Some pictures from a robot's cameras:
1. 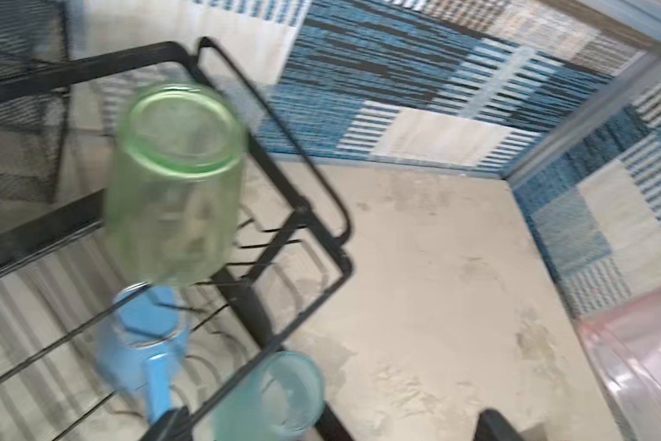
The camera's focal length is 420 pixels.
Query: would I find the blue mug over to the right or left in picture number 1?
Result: left
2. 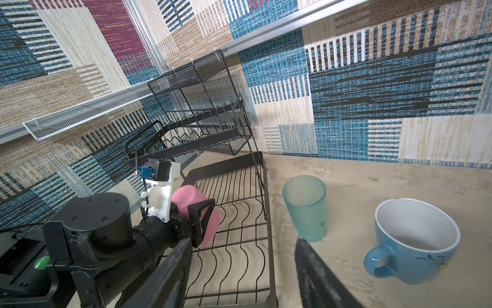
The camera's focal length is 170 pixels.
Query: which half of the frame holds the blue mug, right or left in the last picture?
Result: right
